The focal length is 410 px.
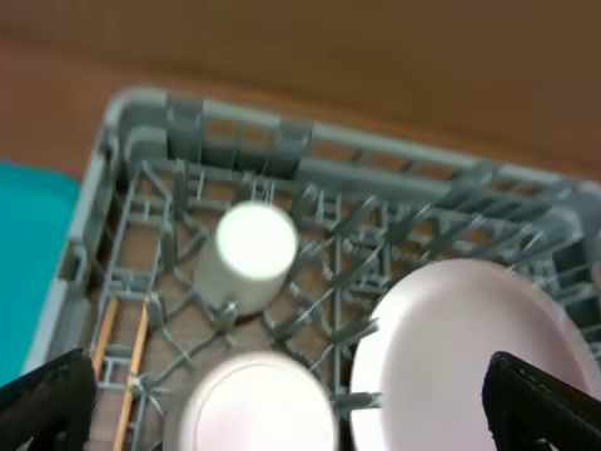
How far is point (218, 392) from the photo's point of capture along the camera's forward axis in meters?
0.250

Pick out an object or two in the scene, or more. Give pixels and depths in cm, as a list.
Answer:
- small white cup (256, 244): 27.3 cm
- white bowl (253, 407): 25.2 cm
- pink plate (480, 351): 27.5 cm

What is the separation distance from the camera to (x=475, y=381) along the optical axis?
10.79 inches

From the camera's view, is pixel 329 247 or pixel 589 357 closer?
pixel 589 357

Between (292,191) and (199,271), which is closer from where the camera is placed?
(199,271)

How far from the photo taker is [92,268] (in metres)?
0.298

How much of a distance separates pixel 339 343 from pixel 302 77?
299mm

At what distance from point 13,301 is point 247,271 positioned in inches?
8.26

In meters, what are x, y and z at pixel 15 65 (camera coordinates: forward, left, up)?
(0.420, 0.304, 0.171)

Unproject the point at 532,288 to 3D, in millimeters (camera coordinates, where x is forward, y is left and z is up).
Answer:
(236, -133, -36)

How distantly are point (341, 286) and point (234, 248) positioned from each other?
0.138 metres

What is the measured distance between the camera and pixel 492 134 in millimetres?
544

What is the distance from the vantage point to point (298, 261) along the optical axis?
383 millimetres

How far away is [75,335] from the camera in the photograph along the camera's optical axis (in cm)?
27.4

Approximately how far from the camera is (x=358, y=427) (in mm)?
319

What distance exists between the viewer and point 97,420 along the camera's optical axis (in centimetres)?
30.5

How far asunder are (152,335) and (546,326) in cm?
28.6

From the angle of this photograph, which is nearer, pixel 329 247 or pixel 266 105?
pixel 329 247
